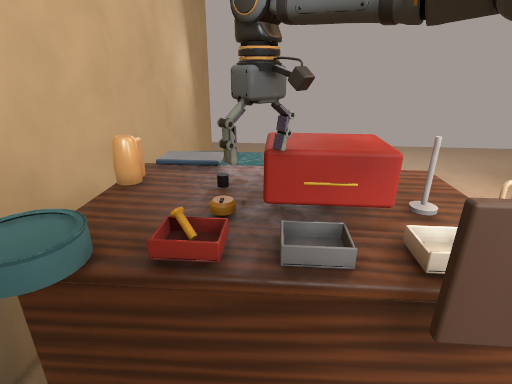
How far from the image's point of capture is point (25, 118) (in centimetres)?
121.3

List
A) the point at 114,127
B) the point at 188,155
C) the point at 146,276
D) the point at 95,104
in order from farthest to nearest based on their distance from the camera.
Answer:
1. the point at 114,127
2. the point at 95,104
3. the point at 188,155
4. the point at 146,276

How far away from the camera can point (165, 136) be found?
8.963ft

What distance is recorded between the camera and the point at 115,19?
6.058 ft

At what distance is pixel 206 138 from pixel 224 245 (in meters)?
3.904

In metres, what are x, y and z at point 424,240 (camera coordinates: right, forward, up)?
(0.313, 0.568, -0.090)

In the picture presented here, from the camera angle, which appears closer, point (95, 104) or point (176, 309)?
point (176, 309)

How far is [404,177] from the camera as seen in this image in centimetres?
94.4

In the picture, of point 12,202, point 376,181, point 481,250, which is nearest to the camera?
point 481,250

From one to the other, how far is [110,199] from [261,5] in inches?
23.00

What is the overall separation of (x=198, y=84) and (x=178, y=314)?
365.4cm

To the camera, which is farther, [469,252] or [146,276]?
[146,276]

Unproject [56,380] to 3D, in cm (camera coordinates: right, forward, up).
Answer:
(-40.0, 61.3, -37.8)

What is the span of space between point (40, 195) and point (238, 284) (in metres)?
1.219

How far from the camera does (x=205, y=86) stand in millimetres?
4151

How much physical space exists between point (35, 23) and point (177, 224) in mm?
1243

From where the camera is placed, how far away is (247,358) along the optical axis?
0.553m

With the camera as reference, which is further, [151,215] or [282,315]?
[151,215]

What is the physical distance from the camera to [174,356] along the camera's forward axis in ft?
1.852

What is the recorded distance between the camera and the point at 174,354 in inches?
22.15

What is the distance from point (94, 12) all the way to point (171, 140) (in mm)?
1341

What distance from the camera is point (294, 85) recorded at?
1.351ft

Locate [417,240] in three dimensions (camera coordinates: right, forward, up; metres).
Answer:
(0.272, 0.516, -0.082)
